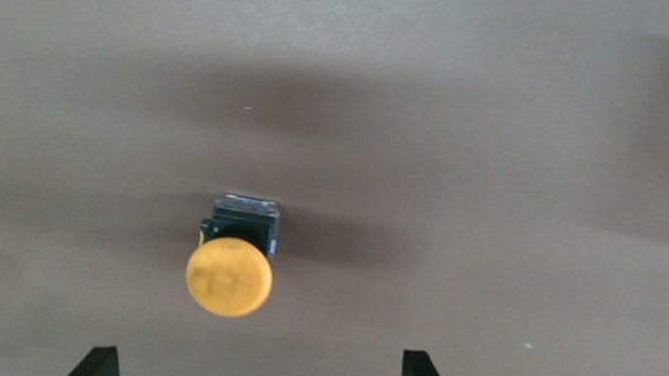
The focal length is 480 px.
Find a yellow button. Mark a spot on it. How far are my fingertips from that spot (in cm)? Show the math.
Where the fingertips would meet: at (265, 362), depth ≈ 16.4 cm
Yellow button: at (228, 273), depth ≈ 21.6 cm
Ahead = object depth - fingertip depth = 21.6 - 16.4 = 5.2 cm
Right of the fingertips ≈ -2.0 cm
Down from the fingertips ≈ -2.1 cm
Total distance = √(ahead² + right² + down²) = √(5.2² + (-2.0)² + (-2.1)²) = 6.0 cm
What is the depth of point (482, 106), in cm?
26.4
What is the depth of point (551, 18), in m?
0.250
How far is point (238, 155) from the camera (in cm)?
27.4
